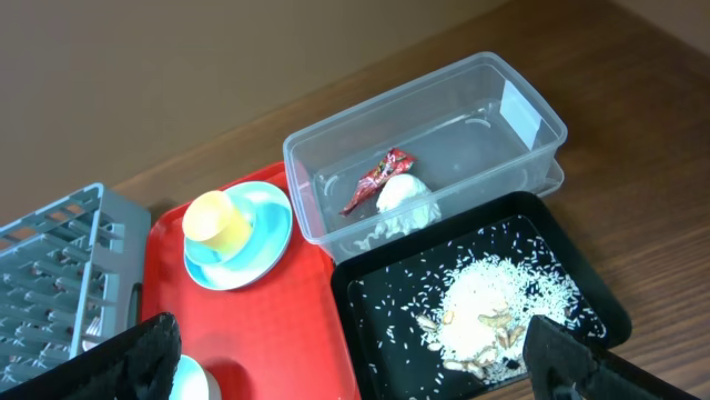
With the gripper as reference, the black tray near (371, 276) sits to the right.
The approach-axis offset between the TCP and the black tray near (371, 276) is 311 millimeters.
Along where the gripper points, the separation between its tips and the small yellow plastic cup near (215, 226) is 338 millimeters.
The small yellow plastic cup near (215, 226) lies to the gripper's left.
Along the camera's viewing axis, the red tray near (260, 329) is 472 millimeters out.
